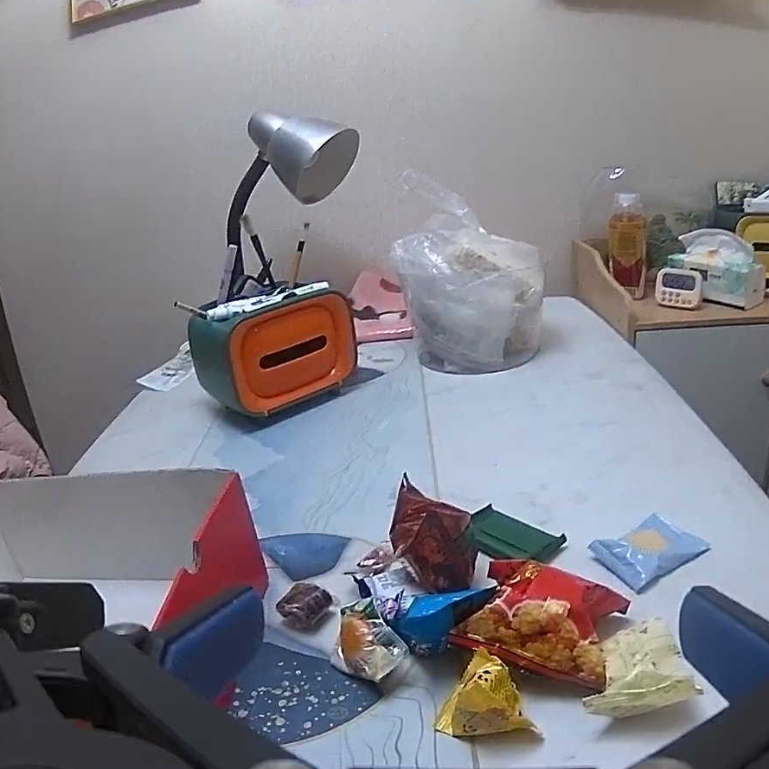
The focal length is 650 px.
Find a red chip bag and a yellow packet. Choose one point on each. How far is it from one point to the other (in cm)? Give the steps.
Red chip bag: pixel (538, 623), depth ≈ 38.1 cm
Yellow packet: pixel (485, 701), depth ≈ 35.5 cm
Gap across the image ≈ 5.2 cm
Depth gap = 38.1 - 35.5 = 2.6 cm
Distance = √(gap across the image² + depth gap²) = √(5.2² + 2.6²) = 5.8 cm
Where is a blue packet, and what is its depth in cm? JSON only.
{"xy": [653, 548], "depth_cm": 49.4}
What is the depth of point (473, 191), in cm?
115.3
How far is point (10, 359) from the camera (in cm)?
232.1
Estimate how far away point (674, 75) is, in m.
1.08
